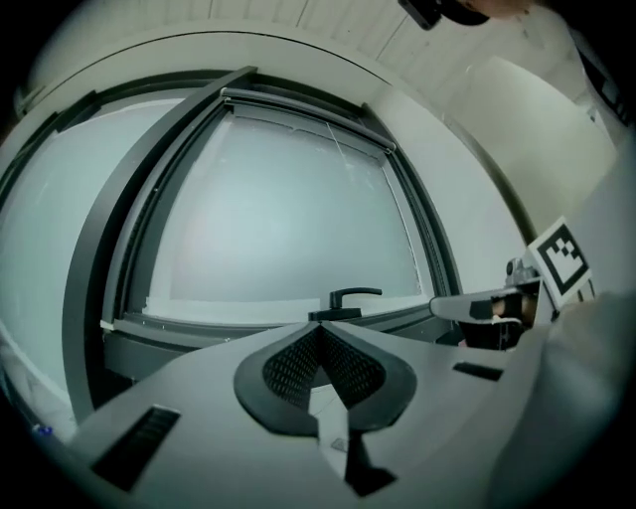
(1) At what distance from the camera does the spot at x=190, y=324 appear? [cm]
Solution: 17.2 centimeters
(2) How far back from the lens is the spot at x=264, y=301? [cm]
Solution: 28.6 centimeters
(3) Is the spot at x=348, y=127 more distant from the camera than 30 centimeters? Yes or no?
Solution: yes
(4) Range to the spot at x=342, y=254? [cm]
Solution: 40.0 centimeters
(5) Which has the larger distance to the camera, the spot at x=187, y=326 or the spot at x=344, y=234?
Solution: the spot at x=344, y=234
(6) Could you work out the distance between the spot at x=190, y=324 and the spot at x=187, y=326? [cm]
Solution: 0.6 centimeters
